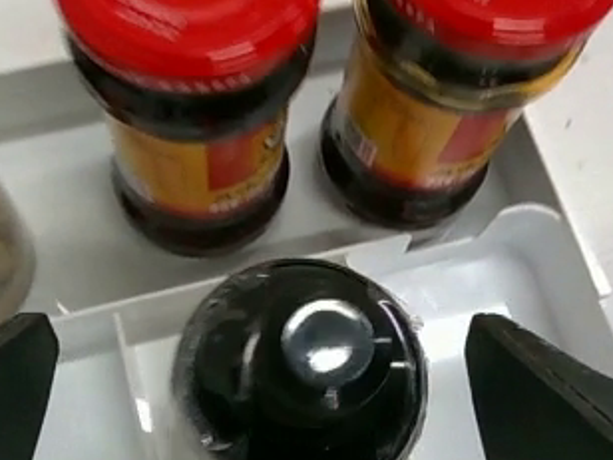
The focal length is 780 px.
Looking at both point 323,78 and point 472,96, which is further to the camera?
point 323,78

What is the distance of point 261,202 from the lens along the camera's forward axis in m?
0.269

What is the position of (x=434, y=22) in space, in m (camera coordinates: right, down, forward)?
(0.030, -0.049, 0.186)

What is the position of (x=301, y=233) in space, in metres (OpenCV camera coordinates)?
(-0.002, 0.002, 0.304)

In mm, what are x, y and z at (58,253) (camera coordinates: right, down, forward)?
(-94, 9, 291)

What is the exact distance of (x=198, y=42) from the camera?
175 millimetres

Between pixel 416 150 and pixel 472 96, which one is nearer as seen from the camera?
pixel 472 96

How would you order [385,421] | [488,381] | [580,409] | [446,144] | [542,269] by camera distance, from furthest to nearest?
1. [542,269]
2. [446,144]
3. [385,421]
4. [488,381]
5. [580,409]

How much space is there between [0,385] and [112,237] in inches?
6.92

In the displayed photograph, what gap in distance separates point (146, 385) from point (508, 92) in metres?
0.158

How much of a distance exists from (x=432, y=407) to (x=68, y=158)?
0.170 m

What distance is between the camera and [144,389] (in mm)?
274

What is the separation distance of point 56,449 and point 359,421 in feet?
0.477

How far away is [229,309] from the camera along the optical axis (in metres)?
0.173

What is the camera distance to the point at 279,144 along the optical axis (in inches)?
9.71

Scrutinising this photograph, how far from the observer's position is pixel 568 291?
11.13 inches

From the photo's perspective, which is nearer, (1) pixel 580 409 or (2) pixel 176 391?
(1) pixel 580 409

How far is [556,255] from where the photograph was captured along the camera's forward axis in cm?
28.6

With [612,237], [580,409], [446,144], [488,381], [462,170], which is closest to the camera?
[580,409]

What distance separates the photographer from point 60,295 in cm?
28.5

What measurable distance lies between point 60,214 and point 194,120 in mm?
125

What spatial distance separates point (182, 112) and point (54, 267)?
0.413 ft

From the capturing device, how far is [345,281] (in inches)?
7.01
